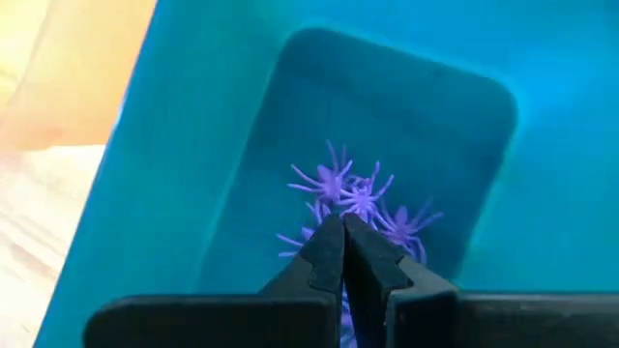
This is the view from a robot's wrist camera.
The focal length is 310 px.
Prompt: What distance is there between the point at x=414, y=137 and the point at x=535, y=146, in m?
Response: Around 0.047 m, point to point.

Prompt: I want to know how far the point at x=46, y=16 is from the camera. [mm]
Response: Close to 177 mm.

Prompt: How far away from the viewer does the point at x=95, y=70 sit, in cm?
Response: Close to 16.9 cm.

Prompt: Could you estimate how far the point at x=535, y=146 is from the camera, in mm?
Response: Maybe 125 mm.

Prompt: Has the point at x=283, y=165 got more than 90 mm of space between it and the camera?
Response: Yes.

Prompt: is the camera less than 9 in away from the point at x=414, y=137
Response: Yes.

